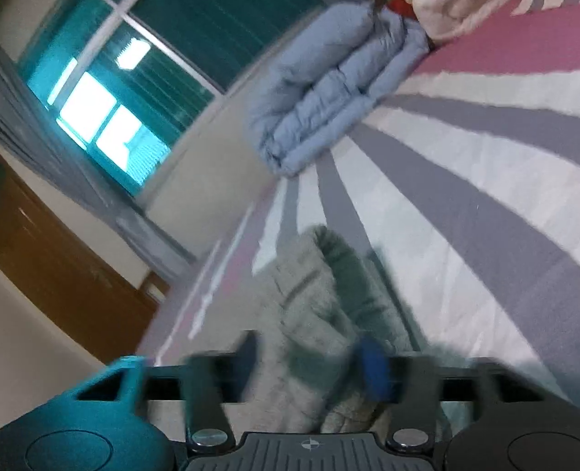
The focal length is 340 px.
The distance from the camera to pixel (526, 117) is 23.8 centimeters.
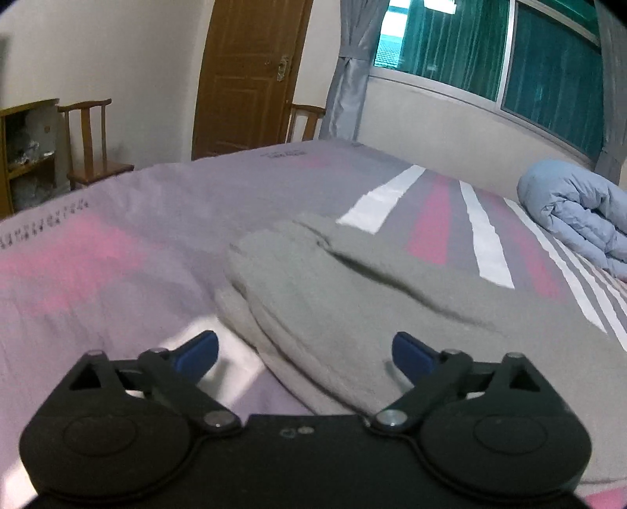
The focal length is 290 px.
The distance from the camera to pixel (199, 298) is 20.0 centimeters.
